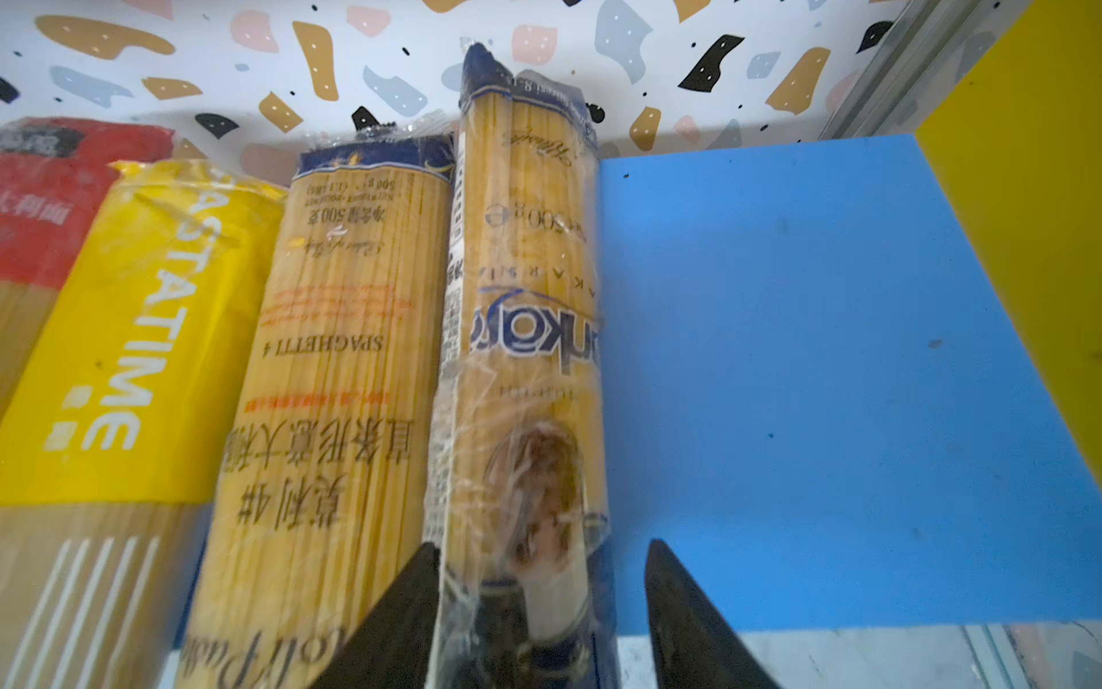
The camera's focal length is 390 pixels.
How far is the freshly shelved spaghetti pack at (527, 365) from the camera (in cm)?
14.2
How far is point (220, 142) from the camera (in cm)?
30.8
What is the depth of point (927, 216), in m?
0.180
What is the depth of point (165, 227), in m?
0.170
